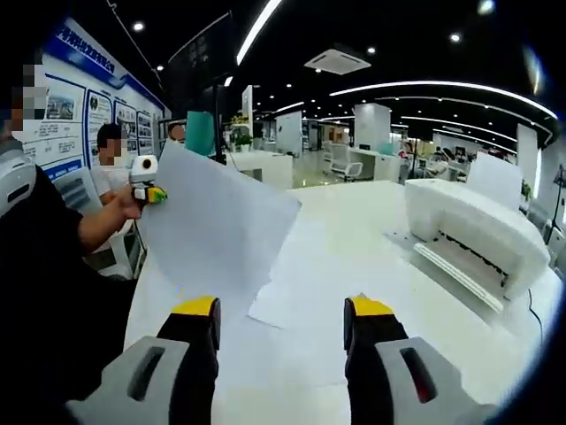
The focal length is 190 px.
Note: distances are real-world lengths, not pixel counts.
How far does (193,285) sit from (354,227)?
404 mm

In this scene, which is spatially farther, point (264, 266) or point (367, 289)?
point (367, 289)

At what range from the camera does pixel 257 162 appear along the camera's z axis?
205.6 centimetres

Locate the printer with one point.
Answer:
(468, 235)

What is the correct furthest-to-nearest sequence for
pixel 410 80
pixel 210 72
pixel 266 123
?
pixel 266 123, pixel 410 80, pixel 210 72

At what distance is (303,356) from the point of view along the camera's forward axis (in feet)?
0.56

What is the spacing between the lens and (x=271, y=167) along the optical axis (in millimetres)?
2113

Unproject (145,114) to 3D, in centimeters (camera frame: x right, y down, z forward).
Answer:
(-288.3, -212.2, 270.4)

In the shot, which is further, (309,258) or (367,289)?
(309,258)

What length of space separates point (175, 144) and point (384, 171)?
367.7 centimetres

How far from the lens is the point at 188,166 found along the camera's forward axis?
0.848 feet

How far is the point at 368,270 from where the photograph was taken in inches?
12.16

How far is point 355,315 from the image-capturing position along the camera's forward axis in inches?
3.16

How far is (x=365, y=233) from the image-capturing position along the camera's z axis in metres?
0.44

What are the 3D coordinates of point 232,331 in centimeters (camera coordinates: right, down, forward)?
(-6.5, 15.0, 20.1)

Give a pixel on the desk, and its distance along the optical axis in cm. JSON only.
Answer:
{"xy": [371, 235], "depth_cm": 42.7}

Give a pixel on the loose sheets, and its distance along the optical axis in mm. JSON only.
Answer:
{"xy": [296, 297], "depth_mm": 262}

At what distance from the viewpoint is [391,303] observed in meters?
0.23

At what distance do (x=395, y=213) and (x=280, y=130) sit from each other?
2.75 meters

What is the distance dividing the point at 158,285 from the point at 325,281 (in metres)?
0.30
